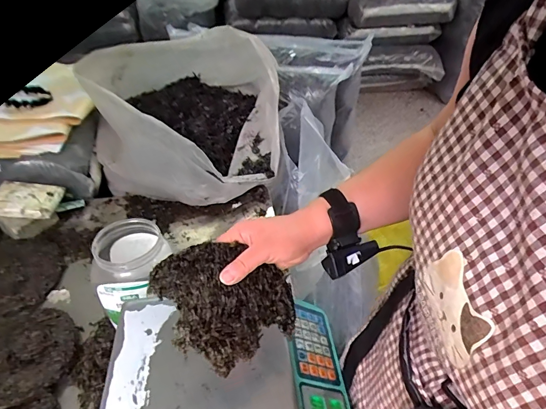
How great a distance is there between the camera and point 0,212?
865mm

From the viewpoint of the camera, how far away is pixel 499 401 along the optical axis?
0.652 feet

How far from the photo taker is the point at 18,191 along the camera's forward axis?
90.1cm

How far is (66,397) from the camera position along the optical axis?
0.64m

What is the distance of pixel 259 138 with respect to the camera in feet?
3.62

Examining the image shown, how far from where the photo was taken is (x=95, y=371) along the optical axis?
0.65m

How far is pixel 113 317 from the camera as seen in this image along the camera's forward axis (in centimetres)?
66.2

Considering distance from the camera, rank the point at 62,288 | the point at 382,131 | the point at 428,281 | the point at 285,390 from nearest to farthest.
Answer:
the point at 428,281, the point at 285,390, the point at 62,288, the point at 382,131

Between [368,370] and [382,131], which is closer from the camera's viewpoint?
[368,370]

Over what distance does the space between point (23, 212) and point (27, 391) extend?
1.390ft

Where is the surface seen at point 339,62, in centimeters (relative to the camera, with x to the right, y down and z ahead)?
(24.3, -52.0, 137.6)

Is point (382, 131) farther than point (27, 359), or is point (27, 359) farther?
point (382, 131)

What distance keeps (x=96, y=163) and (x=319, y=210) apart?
2.641 feet

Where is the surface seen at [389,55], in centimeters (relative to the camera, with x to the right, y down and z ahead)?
(80.8, -103.3, 260.3)

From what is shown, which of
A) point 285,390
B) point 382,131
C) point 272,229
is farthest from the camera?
point 382,131

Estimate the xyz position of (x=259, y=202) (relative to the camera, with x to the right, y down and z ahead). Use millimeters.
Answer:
(-36, -4, 1010)

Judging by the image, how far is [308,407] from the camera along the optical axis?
477 millimetres

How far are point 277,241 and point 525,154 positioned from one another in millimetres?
258

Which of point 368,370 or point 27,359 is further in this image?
point 27,359

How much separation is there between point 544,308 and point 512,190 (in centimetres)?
6.7

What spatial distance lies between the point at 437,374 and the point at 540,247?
194 mm

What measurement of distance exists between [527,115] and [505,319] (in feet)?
0.37

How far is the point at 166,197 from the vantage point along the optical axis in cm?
98.8
